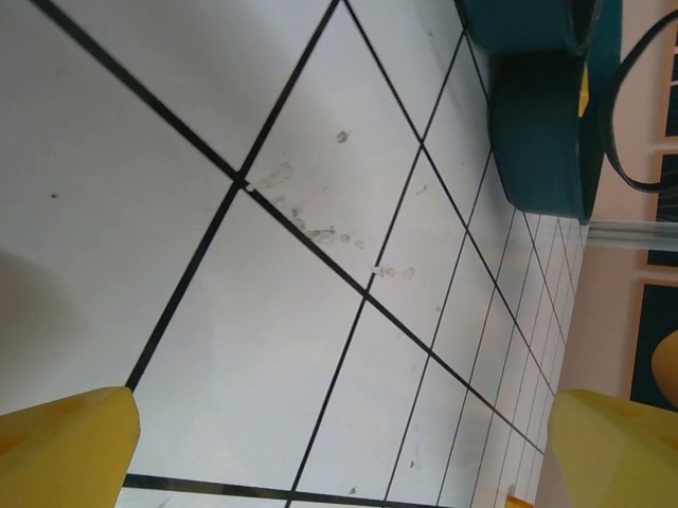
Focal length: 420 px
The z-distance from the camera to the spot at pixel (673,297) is 791 mm.
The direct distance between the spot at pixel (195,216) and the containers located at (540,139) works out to 274 mm.
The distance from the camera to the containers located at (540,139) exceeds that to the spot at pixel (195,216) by 175 mm.
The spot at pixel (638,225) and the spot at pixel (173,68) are 990 mm apart.
